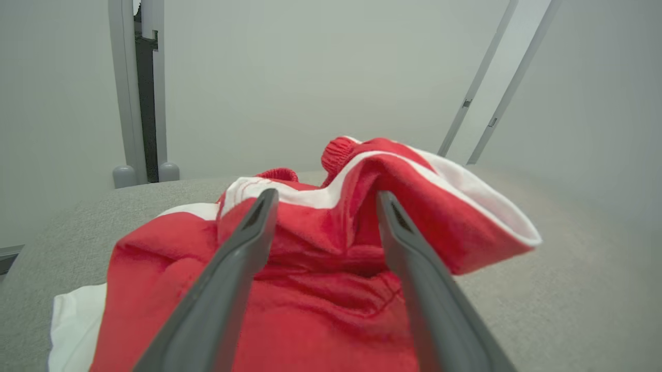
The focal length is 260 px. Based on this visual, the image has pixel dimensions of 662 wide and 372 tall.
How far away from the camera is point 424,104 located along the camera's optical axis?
92.7cm

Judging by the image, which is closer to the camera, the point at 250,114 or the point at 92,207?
the point at 92,207

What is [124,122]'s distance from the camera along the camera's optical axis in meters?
0.464

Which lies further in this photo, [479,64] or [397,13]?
[479,64]

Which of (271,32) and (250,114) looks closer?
(271,32)

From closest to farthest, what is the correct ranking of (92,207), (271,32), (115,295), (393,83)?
(115,295) → (92,207) → (271,32) → (393,83)

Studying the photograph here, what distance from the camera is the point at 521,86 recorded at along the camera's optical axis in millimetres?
783

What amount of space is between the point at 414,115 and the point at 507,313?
0.815 m

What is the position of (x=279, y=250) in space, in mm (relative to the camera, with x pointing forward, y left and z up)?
(122, 24, -31)

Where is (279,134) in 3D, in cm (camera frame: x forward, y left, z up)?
(66.2, 12.7, 13.5)

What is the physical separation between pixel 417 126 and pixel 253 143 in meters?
0.648

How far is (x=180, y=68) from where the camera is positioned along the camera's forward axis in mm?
467

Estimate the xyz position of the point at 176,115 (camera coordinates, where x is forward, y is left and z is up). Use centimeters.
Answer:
(50.7, 30.7, 14.3)

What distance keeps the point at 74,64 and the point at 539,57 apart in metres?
1.117

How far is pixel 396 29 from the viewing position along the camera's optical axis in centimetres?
67.9

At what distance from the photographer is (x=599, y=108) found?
62.4cm

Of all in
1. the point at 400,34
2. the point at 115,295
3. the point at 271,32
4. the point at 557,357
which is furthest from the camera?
the point at 400,34

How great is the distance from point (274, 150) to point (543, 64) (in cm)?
83.6

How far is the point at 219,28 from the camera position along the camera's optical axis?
18.31 inches

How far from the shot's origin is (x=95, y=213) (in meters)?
0.261

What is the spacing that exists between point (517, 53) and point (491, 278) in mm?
865

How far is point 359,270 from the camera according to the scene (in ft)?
0.391

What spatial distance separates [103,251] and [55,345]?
0.082 meters
